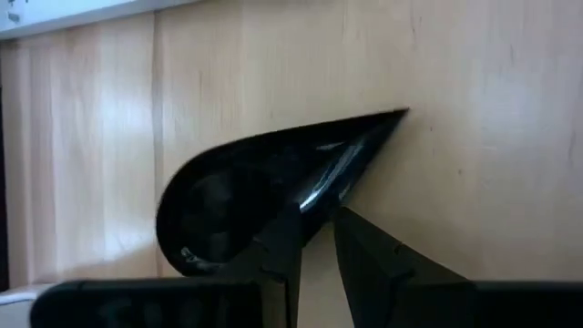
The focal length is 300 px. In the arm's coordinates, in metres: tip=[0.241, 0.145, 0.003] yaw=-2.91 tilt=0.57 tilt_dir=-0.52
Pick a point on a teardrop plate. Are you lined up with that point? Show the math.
Teardrop plate: pixel (265, 195)
Going straight down, the gripper lands at: (321, 217)
Error right in the picture ≈ -0.012 m
Error up in the picture ≈ 0.009 m
Picture right, in the arm's axes = (cos(yaw), sin(yaw)) = (cos(-2.91), sin(-2.91)) = (-0.973, -0.230)
Picture up, in the arm's axes = (-sin(yaw), cos(yaw)) = (0.230, -0.973)
Move = error right × picture right + error up × picture up = -0.012 × (-0.973, -0.230) + 0.009 × (0.230, -0.973) = (0.014, -0.006) m
New position = tip + move = (0.241, 0.145) + (0.014, -0.006) = (0.255, 0.139) m
Length of the move = √(0.014² + (-0.006)²) = 0.015 m
Lined up (within 0.02 m)? 0.015 < 0.02, so yes
